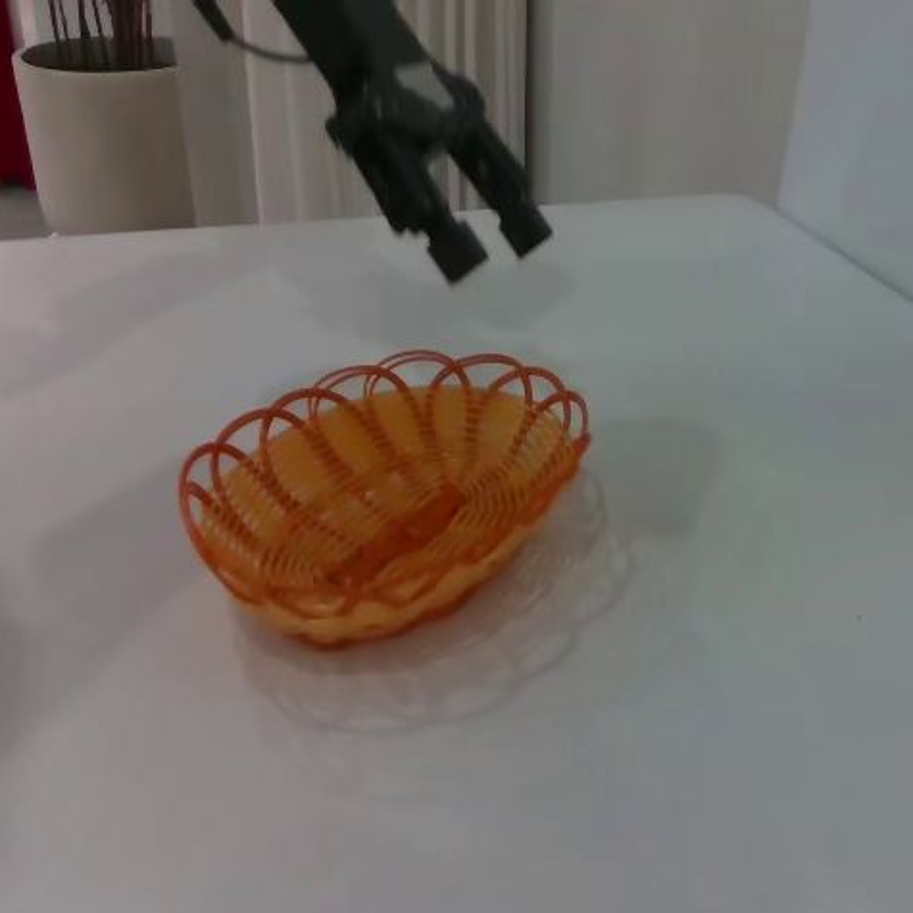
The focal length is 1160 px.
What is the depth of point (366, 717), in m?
0.37
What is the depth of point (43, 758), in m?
0.35
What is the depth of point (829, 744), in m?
0.37
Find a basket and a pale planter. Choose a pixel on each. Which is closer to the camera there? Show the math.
Basket: pixel (352, 508), depth ≈ 46.9 cm
Pale planter: pixel (104, 133), depth ≈ 185.6 cm
Comparison: 46.9 < 185.6
Closer: basket
